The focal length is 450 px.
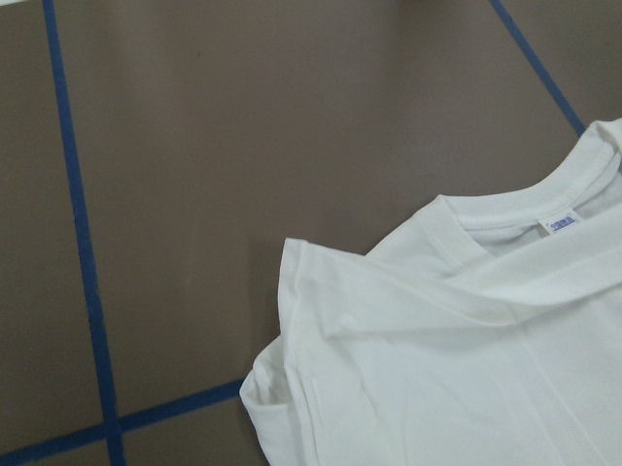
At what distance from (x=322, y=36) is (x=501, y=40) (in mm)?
159

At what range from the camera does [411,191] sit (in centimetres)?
34.4

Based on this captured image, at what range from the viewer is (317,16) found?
411 millimetres

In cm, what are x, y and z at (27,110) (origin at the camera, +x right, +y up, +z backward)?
(-23.5, 10.4, -37.2)

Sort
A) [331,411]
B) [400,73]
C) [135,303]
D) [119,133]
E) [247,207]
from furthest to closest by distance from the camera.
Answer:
[400,73] → [119,133] → [247,207] → [135,303] → [331,411]

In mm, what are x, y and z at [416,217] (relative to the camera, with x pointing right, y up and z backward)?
(77, 13, -333)

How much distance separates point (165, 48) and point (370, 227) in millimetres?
242

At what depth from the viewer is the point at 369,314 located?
0.306 m

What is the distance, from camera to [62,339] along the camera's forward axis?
0.303m

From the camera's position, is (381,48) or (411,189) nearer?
(411,189)

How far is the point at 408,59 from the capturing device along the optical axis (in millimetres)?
392

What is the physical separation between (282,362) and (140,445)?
10.0cm

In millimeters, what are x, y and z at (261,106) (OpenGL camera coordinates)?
(-41, 107, -374)

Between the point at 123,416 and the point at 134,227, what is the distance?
0.428ft

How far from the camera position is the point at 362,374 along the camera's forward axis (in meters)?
0.292

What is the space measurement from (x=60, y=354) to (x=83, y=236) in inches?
3.34

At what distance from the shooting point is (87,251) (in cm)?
32.6

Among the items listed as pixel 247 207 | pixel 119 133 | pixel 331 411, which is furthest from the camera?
pixel 119 133

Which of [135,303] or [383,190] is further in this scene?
[383,190]

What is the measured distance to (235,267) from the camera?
0.322 meters

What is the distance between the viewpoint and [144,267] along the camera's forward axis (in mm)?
322

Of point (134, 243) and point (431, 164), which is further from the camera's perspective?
point (431, 164)

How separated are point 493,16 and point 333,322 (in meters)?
0.319
